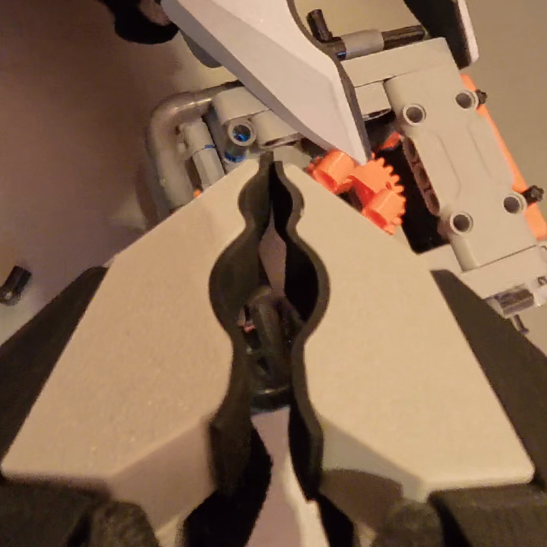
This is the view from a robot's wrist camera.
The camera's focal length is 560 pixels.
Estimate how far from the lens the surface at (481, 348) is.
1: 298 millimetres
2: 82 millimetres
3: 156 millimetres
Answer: 2
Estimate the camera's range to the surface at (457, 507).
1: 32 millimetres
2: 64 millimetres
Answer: 2
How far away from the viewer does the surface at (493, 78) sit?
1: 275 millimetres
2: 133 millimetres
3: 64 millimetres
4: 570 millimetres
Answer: 1
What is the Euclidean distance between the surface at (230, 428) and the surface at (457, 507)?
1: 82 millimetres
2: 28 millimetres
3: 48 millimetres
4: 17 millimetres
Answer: 2
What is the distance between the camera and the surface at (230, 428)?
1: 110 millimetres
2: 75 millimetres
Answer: 2
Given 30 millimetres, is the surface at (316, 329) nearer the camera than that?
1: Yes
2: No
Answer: 2
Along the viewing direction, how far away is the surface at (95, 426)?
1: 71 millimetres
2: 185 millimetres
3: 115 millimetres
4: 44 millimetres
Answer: 1
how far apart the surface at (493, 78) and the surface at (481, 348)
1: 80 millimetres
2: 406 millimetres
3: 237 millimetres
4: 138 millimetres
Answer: 3
